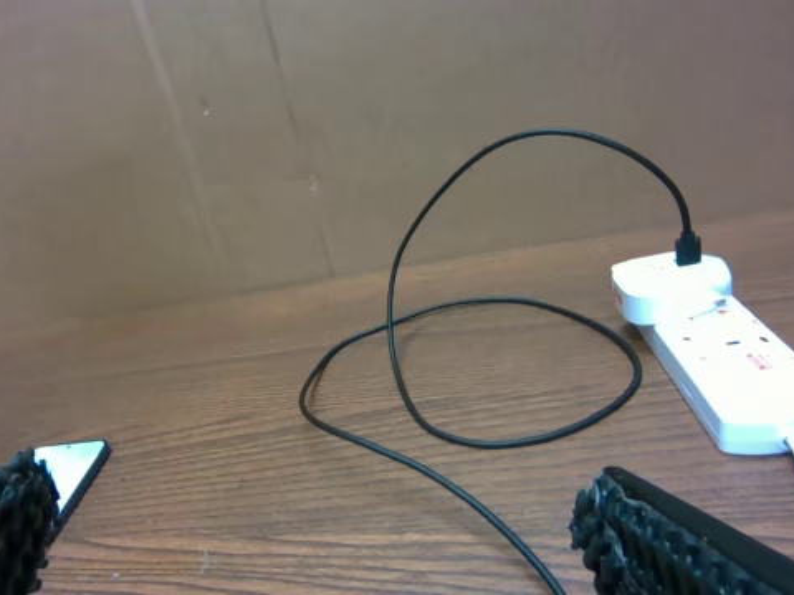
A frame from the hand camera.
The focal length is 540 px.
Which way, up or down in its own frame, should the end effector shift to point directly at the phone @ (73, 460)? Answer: The gripper should go down.
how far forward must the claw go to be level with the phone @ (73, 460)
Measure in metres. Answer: Around 0.267 m forward.
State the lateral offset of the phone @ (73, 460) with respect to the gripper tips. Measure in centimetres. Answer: Roughly 21.3 cm to the left.
